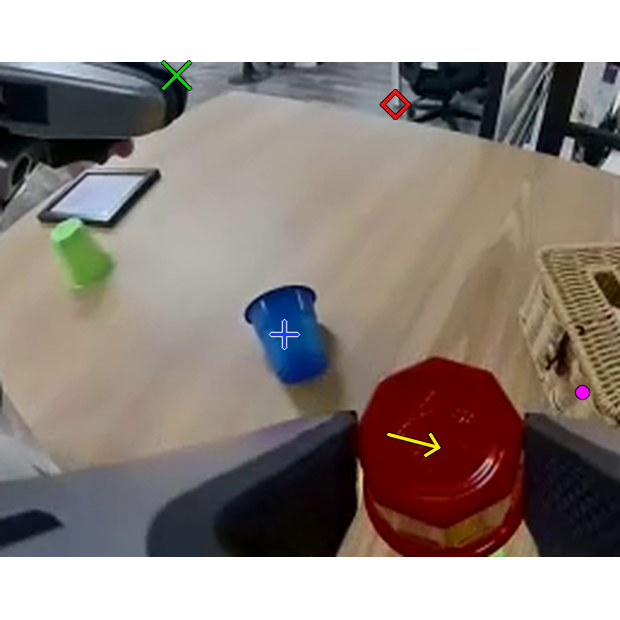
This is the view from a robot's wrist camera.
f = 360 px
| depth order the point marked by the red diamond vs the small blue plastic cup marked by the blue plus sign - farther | The point marked by the red diamond. |
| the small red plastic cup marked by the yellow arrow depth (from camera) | 9.8 centimeters. |
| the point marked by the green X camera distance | 15.8 centimeters. |
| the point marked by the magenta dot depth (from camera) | 23.8 centimeters. |
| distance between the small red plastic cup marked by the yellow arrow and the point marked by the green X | 19.0 centimeters. |
